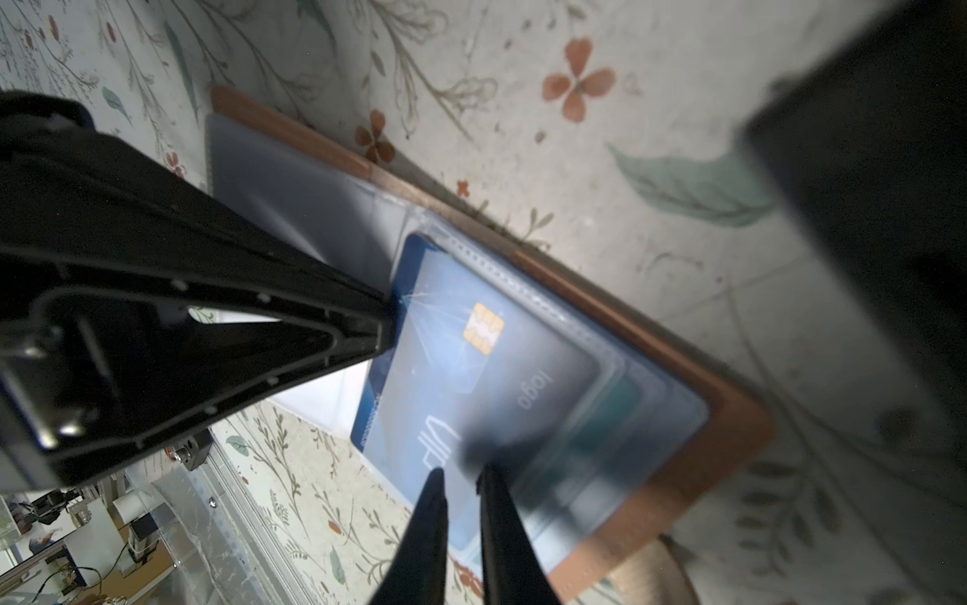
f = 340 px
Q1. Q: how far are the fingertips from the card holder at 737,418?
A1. ~66 millimeters

